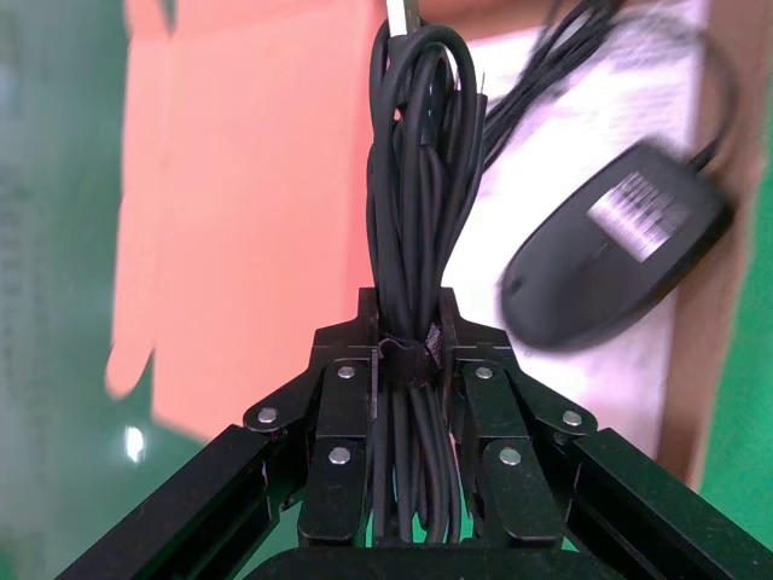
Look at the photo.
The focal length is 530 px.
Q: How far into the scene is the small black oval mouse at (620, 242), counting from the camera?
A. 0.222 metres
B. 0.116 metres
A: A
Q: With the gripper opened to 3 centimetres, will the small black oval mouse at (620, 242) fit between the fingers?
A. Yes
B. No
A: B
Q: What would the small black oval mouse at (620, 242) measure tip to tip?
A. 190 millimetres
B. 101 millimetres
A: B
